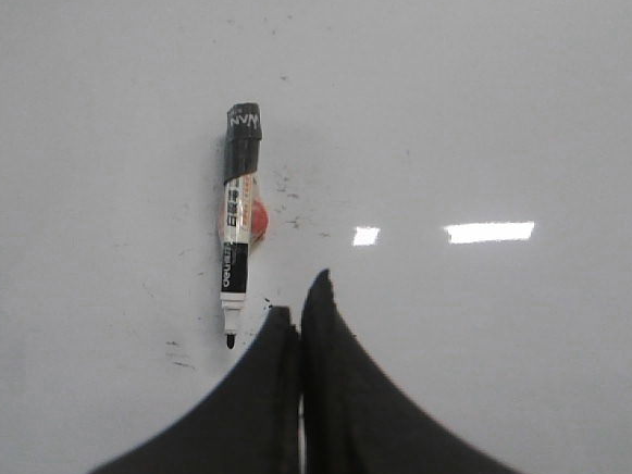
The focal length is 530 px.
Comparing point (270, 429) and the black-and-white marker near (239, 231), the smaller distance from the camera belongs to point (270, 429).
Comparing point (447, 462) and the board near (480, 104), the smaller distance from the camera belongs to point (447, 462).
Seen from the camera, point (388, 260) lies at a depth of 0.325 metres.
The photo places point (482, 204) at a depth of 0.327 metres.
In the real scene, the board near (480, 104) and the black-and-white marker near (239, 231) are separated by 0.169 metres, point to point.
Point (623, 167) has a depth from the camera of 0.327 metres.
